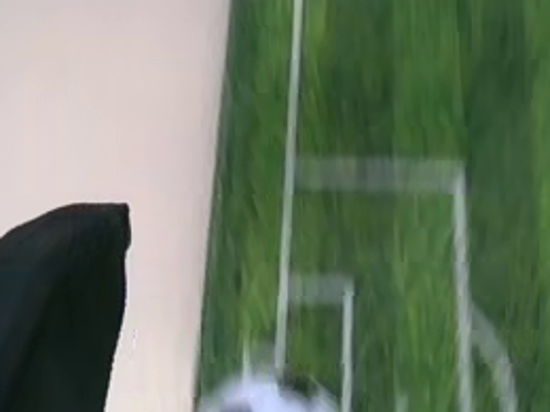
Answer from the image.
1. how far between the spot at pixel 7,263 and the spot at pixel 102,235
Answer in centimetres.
1.6
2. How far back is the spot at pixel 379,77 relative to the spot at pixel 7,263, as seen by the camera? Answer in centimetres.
7.4
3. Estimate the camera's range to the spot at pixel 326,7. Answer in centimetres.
16.2
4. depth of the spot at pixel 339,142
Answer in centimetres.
15.2
